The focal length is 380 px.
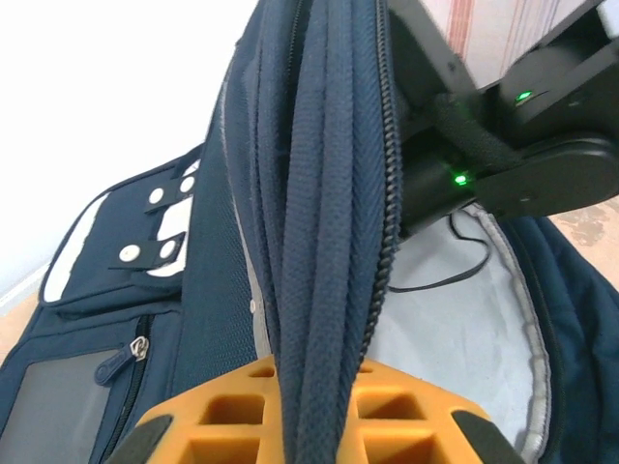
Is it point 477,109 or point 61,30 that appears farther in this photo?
point 61,30

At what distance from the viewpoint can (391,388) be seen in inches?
2.79

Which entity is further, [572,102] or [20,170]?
[20,170]

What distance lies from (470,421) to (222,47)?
2.208ft

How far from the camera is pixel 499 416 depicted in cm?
22.8

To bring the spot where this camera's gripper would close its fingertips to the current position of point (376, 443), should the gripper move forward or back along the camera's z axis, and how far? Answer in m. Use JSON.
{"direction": "back", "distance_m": 0.034}

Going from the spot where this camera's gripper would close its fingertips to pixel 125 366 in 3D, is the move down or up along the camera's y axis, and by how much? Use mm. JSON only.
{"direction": "down", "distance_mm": 54}

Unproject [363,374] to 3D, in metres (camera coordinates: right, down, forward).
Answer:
(0.012, 0.029, 0.077)

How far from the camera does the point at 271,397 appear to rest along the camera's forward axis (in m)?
0.070

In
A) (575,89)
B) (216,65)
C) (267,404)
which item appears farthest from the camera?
(216,65)

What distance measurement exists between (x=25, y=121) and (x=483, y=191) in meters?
0.492

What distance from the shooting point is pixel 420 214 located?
181mm

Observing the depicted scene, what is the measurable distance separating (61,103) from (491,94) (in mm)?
482

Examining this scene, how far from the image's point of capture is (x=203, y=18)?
0.572 meters

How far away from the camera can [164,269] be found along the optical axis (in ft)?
0.878

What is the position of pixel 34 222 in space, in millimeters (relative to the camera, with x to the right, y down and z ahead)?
(-347, -12, 479)

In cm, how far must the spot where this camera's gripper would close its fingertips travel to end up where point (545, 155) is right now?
12.1

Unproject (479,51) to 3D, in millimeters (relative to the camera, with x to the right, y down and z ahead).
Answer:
(264, -275, 574)

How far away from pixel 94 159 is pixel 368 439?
0.559 m

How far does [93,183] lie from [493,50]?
0.612 metres

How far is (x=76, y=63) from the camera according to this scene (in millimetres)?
452

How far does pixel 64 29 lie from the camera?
42.9cm

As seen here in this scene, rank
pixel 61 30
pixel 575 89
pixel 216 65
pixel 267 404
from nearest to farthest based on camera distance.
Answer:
pixel 267 404 → pixel 575 89 → pixel 61 30 → pixel 216 65

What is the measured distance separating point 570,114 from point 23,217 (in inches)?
21.88

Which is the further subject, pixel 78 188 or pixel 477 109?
pixel 78 188

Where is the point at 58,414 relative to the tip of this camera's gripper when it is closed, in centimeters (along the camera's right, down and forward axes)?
(-16.5, 8.5, 15.4)

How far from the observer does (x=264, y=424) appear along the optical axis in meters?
0.062
